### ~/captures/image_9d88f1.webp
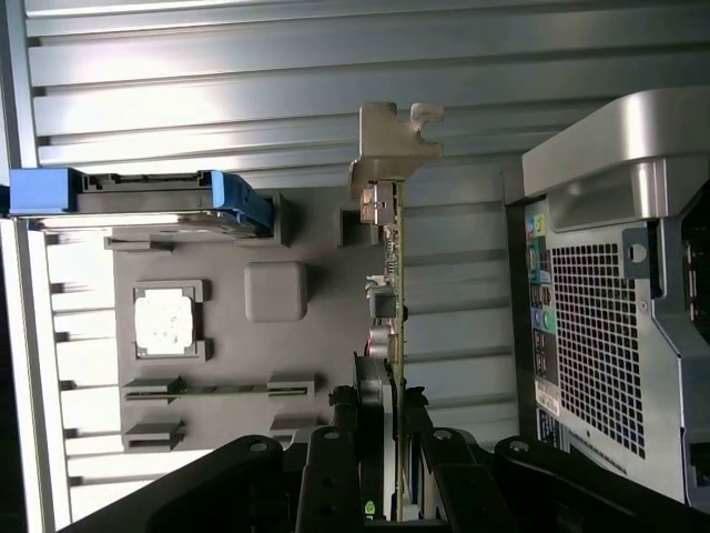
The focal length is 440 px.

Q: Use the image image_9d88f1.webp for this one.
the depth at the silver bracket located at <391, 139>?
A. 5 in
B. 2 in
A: A
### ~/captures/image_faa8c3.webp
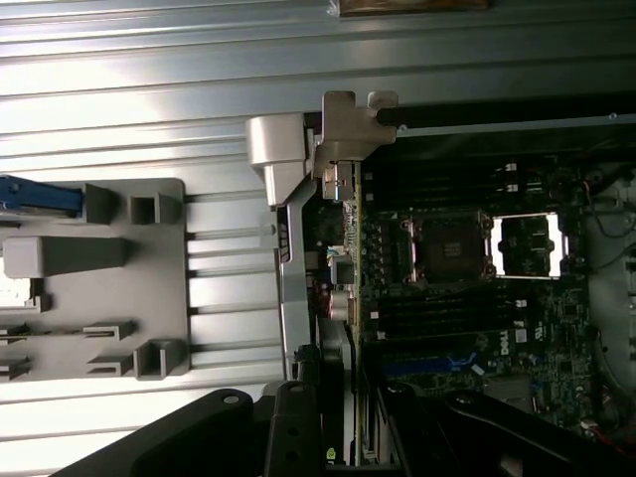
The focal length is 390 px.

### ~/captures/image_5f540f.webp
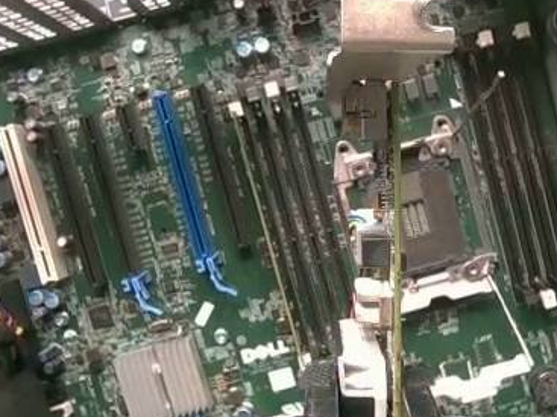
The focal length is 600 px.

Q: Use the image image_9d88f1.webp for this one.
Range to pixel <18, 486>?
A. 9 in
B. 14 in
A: B
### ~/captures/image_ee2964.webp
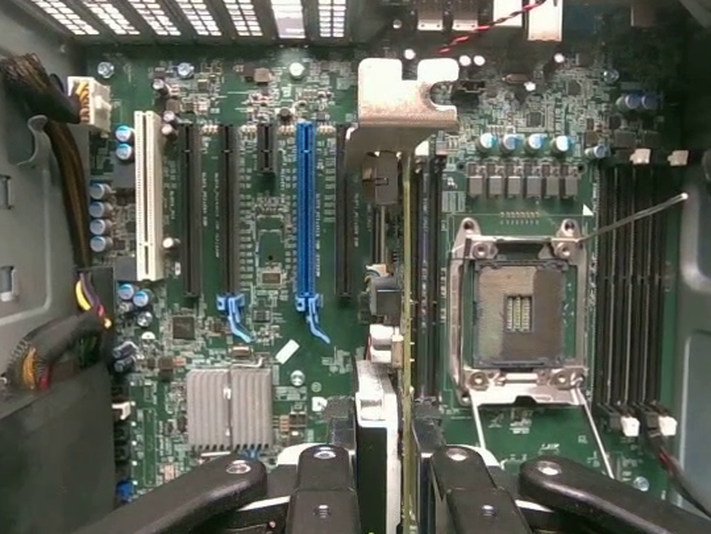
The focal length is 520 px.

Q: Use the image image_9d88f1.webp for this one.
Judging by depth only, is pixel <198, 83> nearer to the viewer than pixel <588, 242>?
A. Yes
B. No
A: B
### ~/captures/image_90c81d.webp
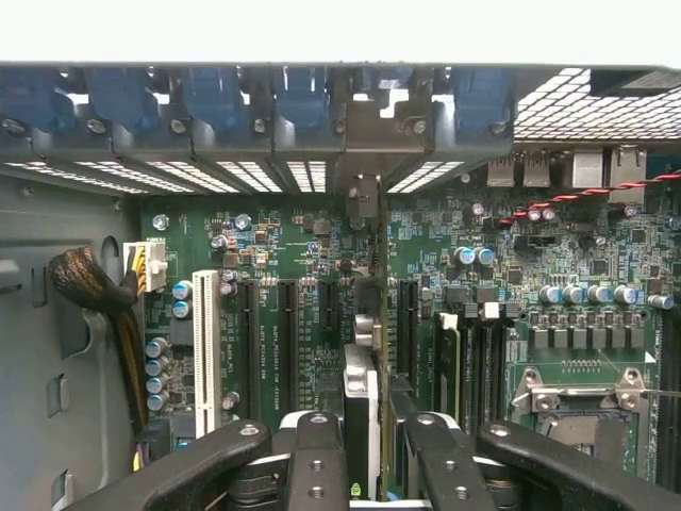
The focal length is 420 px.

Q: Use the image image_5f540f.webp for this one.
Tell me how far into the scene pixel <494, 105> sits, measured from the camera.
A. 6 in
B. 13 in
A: B
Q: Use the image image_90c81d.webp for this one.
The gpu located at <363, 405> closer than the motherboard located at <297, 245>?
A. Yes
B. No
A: A
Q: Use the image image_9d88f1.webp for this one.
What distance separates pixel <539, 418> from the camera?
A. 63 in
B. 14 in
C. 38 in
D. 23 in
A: B
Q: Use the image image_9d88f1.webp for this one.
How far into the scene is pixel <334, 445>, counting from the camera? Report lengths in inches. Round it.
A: 4 in
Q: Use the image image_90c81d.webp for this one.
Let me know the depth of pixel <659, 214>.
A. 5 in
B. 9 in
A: B
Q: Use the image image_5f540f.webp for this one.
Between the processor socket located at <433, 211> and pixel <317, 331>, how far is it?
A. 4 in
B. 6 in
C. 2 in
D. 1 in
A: A
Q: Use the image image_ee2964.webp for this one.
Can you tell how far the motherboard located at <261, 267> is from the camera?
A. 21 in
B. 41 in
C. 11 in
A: C
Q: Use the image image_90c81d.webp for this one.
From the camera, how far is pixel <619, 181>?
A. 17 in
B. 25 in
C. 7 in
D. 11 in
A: C
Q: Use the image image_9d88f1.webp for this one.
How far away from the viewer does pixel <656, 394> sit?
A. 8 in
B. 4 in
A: A
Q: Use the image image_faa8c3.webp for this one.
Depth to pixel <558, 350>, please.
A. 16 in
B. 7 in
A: A
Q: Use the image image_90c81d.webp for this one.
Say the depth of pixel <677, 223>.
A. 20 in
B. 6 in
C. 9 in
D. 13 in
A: C
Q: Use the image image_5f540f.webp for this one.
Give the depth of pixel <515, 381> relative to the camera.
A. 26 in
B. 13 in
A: B
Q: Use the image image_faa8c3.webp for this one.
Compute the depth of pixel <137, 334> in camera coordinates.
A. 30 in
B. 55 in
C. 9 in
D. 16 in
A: D
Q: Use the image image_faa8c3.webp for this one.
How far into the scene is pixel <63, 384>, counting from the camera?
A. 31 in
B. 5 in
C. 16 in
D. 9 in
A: C
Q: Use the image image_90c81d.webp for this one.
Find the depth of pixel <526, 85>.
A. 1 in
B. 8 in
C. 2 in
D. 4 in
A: D
